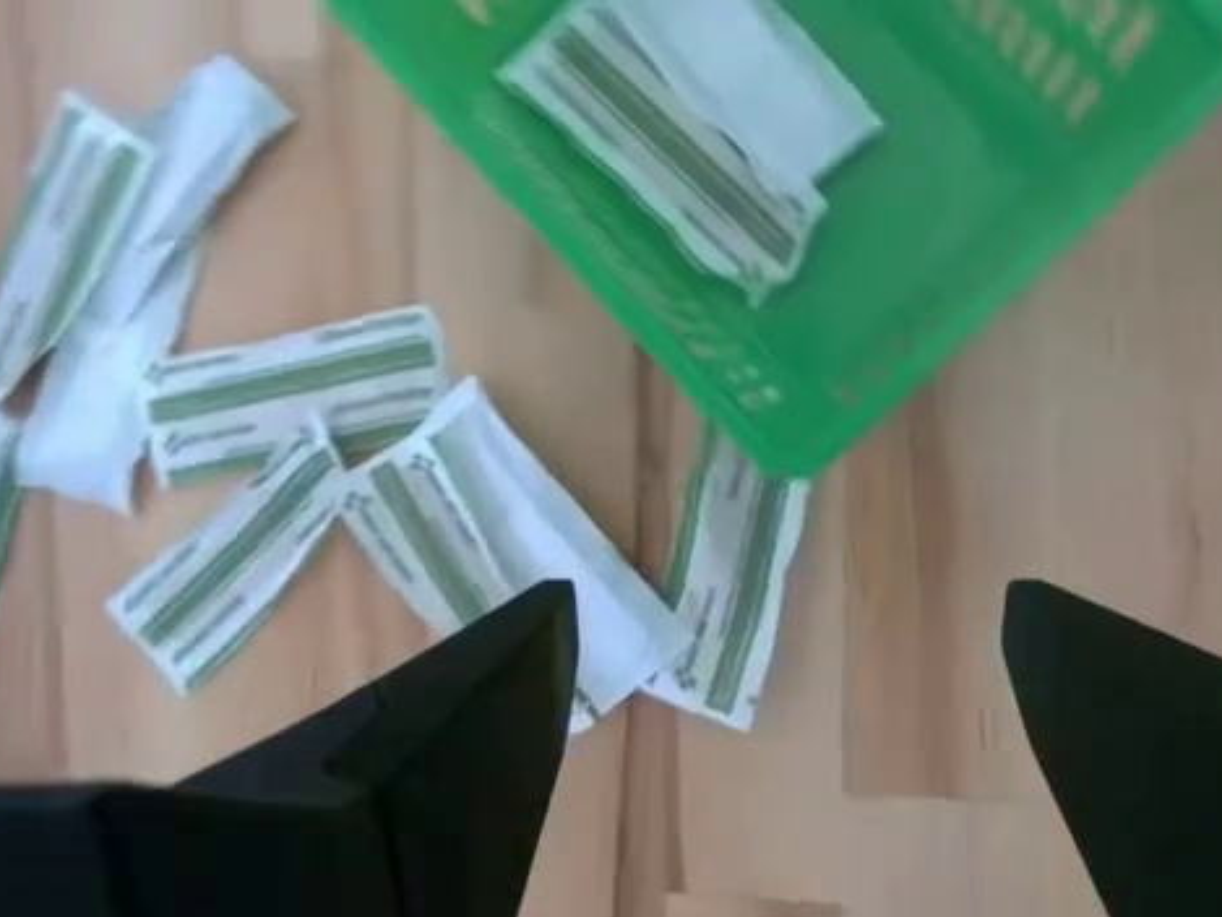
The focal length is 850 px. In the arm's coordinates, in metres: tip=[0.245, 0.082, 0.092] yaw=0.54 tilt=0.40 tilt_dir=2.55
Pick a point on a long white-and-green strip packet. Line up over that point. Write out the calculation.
Long white-and-green strip packet: at (95, 160)
Going straight down, the gripper lands at: (839, 557)
Offset right in the image ≈ -0.192 m
Offset up in the image ≈ 0.104 m
Image right, in the arm's axes = (cos(yaw), sin(yaw)) = (cos(0.54), sin(0.54)) = (0.858, 0.514)
Image up, in the arm's axes = (-sin(yaw), cos(yaw)) = (-0.514, 0.858)
Move = offset right × image right + offset up × image up = -0.192 × (0.858, 0.514) + 0.104 × (-0.514, 0.858) = (-0.218, -0.009) m
New position = tip + move = (0.245, 0.082) + (-0.218, -0.009) = (0.027, 0.073) m
Length of the move = √((-0.218)² + (-0.009)²) = 0.218 m
Lined up to begin with (within 0.02 m)? 0.218 ≥ 0.02, so no
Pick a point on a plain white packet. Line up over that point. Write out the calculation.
Plain white packet: at (222, 118)
Going straight down, the gripper lands at: (839, 557)
Offset right in the image ≈ -0.158 m
Offset up in the image ≈ 0.114 m
Image right, in the arm's axes = (cos(yaw), sin(yaw)) = (cos(0.54), sin(0.54)) = (0.858, 0.514)
Image up, in the arm's axes = (-sin(yaw), cos(yaw)) = (-0.514, 0.858)
Move = offset right × image right + offset up × image up = -0.158 × (0.858, 0.514) + 0.114 × (-0.514, 0.858) = (-0.194, 0.017) m
New position = tip + move = (0.245, 0.082) + (-0.194, 0.017) = (0.051, 0.099) m
Length of the move = √((-0.194)² + 0.017²) = 0.195 m
Lined up to begin with (within 0.02 m)? 0.195 ≥ 0.02, so no
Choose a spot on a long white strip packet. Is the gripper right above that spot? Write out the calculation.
Long white strip packet: at (355, 368)
Going straight down, the gripper lands at: (839, 557)
Offset right in the image ≈ -0.126 m
Offset up in the image ≈ 0.050 m
Image right, in the arm's axes = (cos(yaw), sin(yaw)) = (cos(0.54), sin(0.54)) = (0.858, 0.514)
Image up, in the arm's axes = (-sin(yaw), cos(yaw)) = (-0.514, 0.858)
Move = offset right × image right + offset up × image up = -0.126 × (0.858, 0.514) + 0.050 × (-0.514, 0.858) = (-0.134, -0.022) m
New position = tip + move = (0.245, 0.082) + (-0.134, -0.022) = (0.111, 0.060) m
Length of the move = √((-0.134)² + (-0.022)²) = 0.136 m
Lined up (within 0.02 m)? 0.136 ≥ 0.02, so no
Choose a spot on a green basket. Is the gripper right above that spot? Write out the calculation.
Green basket: at (1038, 95)
Going straight down, the gripper lands at: (839, 557)
Offset right in the image ≈ 0.046 m
Offset up in the image ≈ 0.106 m
Image right, in the arm's axes = (cos(yaw), sin(yaw)) = (cos(0.54), sin(0.54)) = (0.858, 0.514)
Image up, in the arm's axes = (-sin(yaw), cos(yaw)) = (-0.514, 0.858)
Move = offset right × image right + offset up × image up = 0.046 × (0.858, 0.514) + 0.106 × (-0.514, 0.858) = (-0.015, 0.115) m
New position = tip + move = (0.245, 0.082) + (-0.015, 0.115) = (0.230, 0.197) m
Length of the move = √((-0.015)² + 0.115²) = 0.116 m
Lined up (within 0.02 m)? 0.116 ≥ 0.02, so no
